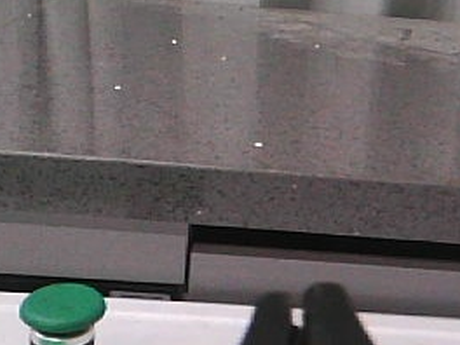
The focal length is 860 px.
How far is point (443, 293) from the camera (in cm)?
57.7
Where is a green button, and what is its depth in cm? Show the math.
Position in the image: (60, 309)
Edge pixels: (21, 308), (105, 308)
Apparent span = 105 - 21 = 84 px
Actual span: about 3.7 cm
Depth = focal length * actual span / apparent span = 860 * 3.7 / 84 = 37.9 cm
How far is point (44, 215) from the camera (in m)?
0.550
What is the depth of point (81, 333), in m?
0.397
